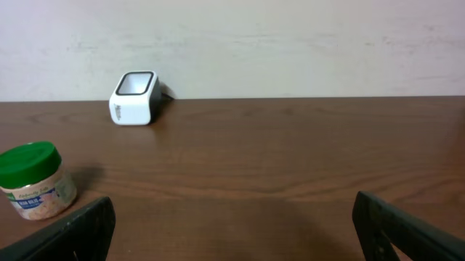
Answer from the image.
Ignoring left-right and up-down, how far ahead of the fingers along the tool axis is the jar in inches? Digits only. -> 5.9
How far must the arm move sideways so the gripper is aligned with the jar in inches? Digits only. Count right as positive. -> -9.0
